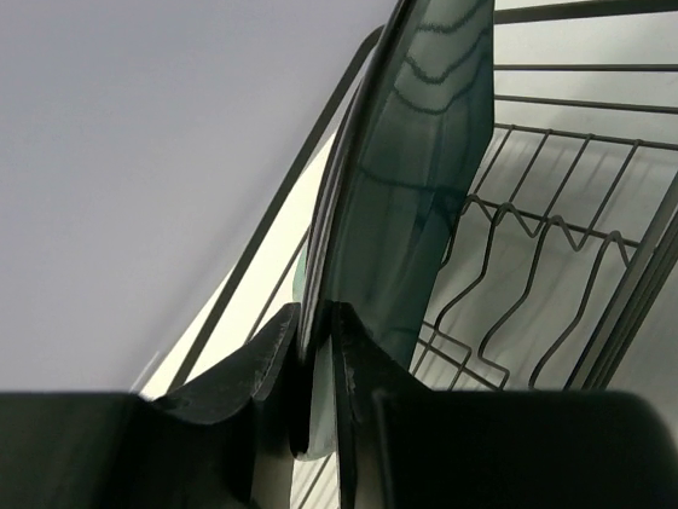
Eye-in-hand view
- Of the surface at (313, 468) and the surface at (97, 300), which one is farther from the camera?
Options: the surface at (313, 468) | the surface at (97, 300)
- the surface at (97, 300)
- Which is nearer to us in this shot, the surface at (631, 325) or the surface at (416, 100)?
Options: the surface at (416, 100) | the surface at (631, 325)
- the surface at (416, 100)
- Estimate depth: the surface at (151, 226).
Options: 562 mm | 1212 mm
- 562 mm
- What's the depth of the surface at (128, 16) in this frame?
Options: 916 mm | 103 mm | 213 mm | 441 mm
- 441 mm
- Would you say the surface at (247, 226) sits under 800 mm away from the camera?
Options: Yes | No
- Yes
